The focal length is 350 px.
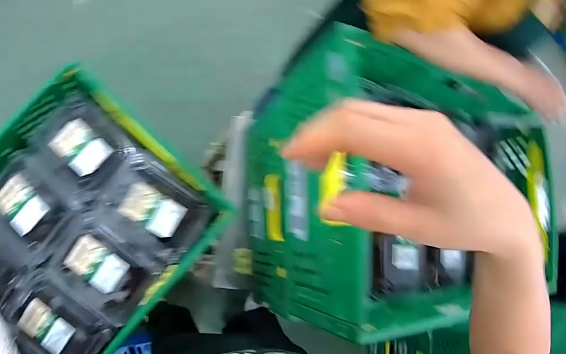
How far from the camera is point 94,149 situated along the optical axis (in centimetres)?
51.6

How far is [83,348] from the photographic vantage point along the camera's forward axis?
0.45 m

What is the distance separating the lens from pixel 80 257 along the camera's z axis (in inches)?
18.67

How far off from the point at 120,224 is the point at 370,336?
413 millimetres

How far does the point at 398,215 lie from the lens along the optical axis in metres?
0.17

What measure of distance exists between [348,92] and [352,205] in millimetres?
279

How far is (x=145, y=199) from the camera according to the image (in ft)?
1.74

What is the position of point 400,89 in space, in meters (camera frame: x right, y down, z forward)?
(0.209, -0.160, 0.579)

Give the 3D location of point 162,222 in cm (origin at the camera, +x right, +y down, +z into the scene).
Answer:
(-19.5, 7.1, 53.4)

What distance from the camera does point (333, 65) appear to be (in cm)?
43.0

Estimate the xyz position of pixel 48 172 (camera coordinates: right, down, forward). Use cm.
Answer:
(-38.5, -2.3, 48.1)

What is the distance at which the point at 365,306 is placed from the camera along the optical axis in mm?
370

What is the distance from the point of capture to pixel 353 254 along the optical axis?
1.264 ft

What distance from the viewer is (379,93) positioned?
0.56 m
